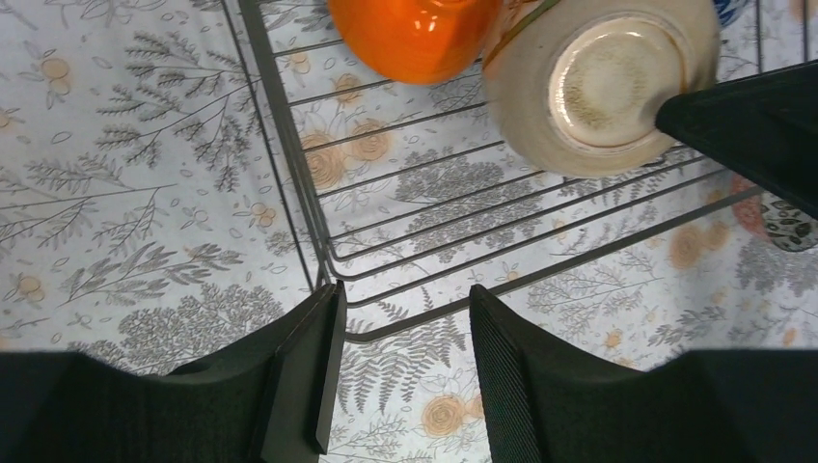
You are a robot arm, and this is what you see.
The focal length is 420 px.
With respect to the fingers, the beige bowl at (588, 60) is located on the right.
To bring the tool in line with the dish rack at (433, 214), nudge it right.
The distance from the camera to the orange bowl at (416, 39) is 24 cm.
